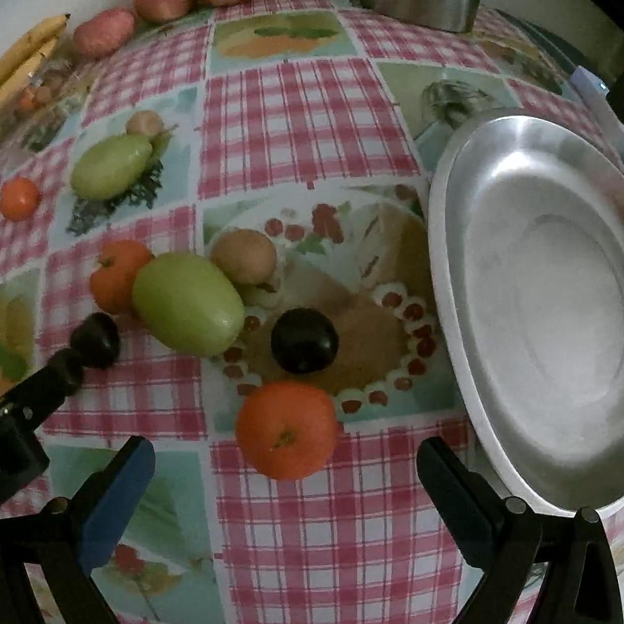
Measured across, the green fruit @ column 184, row 300 comes to 1.5 inches.
From the image, the width of the orange @ column 286, row 428 is estimated at 1.5 inches.
In camera coordinates, the orange @ column 286, row 428 has a depth of 4.1 inches.
In the real scene, the green fruit @ column 184, row 300 and the orange @ column 286, row 428 are separated by 2.3 inches, point to point.
